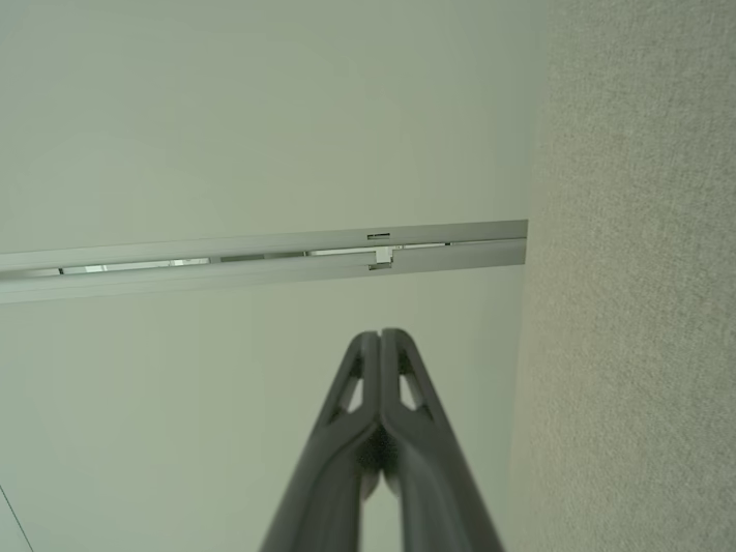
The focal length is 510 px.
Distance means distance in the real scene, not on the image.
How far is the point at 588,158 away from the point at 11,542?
1.175 m

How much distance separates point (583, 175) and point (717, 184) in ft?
0.356

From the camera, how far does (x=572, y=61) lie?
0.293 metres

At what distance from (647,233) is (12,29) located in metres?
0.778

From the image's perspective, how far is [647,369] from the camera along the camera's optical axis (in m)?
0.220

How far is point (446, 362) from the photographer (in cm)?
80.3

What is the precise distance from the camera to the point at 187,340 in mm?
789

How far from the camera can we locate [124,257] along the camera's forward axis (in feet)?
2.466

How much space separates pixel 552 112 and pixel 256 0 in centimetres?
47.0

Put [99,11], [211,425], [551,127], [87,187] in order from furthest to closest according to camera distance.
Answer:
[211,425]
[87,187]
[99,11]
[551,127]

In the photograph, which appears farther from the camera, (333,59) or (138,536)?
(138,536)

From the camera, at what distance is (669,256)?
0.665 feet

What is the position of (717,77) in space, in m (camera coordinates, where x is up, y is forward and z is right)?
(0.068, 0.175, 0.119)

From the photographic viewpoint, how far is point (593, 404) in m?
0.272

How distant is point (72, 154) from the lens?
70.4 centimetres

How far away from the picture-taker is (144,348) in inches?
31.17

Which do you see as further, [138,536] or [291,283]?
[138,536]

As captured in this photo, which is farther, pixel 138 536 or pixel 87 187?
pixel 138 536

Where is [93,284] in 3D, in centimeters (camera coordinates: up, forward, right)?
(-1.3, 75.8, -41.0)

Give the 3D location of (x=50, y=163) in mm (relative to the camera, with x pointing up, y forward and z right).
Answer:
(157, 708, -441)

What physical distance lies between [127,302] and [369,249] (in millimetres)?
375

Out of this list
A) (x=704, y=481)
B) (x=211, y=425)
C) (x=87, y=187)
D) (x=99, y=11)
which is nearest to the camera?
(x=704, y=481)

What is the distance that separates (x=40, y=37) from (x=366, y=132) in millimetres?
436
